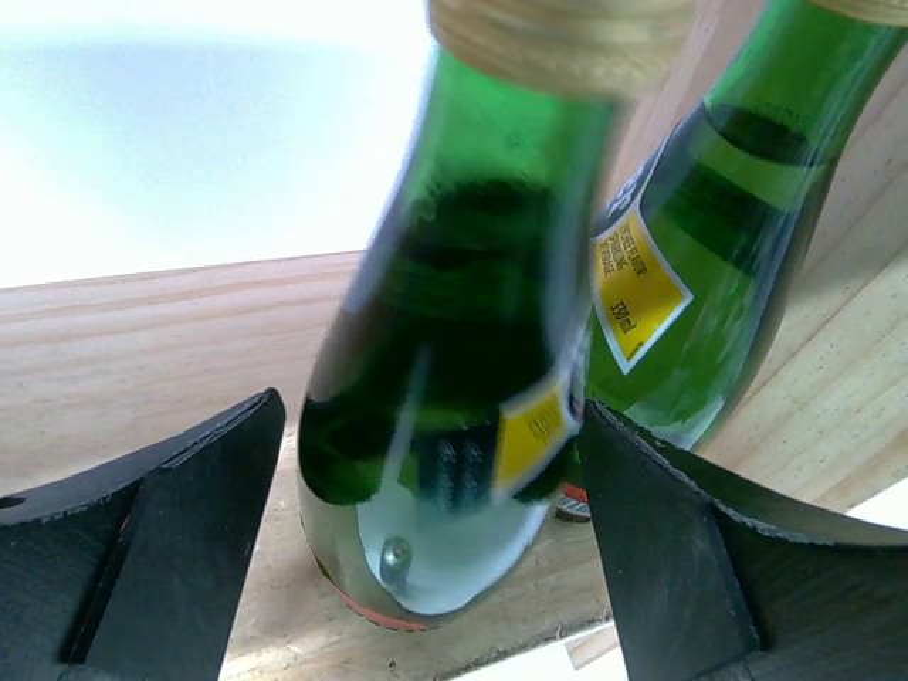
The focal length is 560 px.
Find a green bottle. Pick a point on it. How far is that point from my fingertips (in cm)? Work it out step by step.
Where the fingertips would meet: at (429, 410), depth ≈ 14.9 cm
Green bottle: at (701, 241), depth ≈ 12.1 cm
Forward = object depth - fingertip depth = 12.1 - 14.9 = -2.8 cm
Right of the fingertips ≈ 6.0 cm
Down from the fingertips ≈ -4.0 cm
Distance = sqrt(forward^2 + right^2 + down^2) = sqrt((-2.8)^2 + 6.0^2 + (-4.0)^2) = 7.7 cm
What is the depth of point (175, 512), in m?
0.093
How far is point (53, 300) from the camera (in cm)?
23.5
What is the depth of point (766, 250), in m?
0.119
